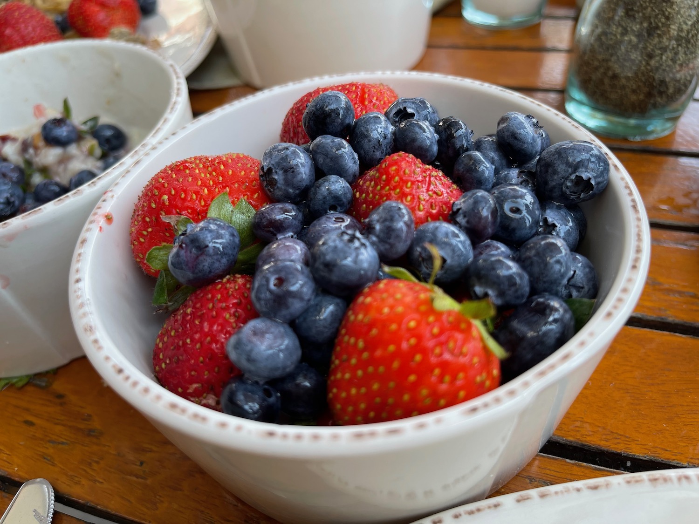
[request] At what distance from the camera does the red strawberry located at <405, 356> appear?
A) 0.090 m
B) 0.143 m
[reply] B
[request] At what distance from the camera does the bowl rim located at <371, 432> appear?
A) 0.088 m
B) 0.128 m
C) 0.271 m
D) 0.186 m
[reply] B
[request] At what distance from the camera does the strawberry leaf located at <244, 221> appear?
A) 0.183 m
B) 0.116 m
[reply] A
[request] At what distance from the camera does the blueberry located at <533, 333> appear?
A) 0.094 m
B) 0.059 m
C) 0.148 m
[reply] C
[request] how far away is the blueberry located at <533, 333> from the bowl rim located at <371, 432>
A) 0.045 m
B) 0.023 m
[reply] A
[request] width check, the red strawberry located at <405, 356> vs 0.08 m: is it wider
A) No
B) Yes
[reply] A
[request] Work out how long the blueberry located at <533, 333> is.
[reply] 0.021 m
